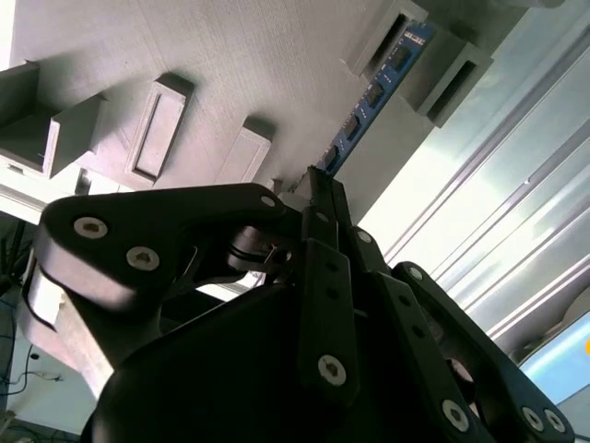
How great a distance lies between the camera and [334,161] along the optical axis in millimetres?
164

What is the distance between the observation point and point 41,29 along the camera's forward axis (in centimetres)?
17.2

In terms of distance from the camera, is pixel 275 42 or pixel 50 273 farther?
pixel 275 42

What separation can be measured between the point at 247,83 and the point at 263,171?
0.160ft

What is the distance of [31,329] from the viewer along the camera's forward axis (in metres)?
0.084

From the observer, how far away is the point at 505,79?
0.185 meters

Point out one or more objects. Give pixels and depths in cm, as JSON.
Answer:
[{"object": "grey holder block", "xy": [159, 131], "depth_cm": 18.8}]

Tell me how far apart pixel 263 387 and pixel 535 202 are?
22.4 cm

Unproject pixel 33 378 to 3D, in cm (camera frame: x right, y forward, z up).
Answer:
(-115.4, 160.2, -71.1)

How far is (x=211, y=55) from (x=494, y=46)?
0.135 m

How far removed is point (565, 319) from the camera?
0.852 ft

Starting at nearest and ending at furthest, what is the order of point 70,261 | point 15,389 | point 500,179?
point 70,261
point 500,179
point 15,389

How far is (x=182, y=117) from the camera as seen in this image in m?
0.190

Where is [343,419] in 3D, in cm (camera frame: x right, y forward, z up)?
(0.9, 6.4, -3.5)

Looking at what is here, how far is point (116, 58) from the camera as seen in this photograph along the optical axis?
0.178 metres

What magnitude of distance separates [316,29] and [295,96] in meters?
0.032

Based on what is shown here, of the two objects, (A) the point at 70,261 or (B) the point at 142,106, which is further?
(B) the point at 142,106

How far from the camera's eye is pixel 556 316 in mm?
274
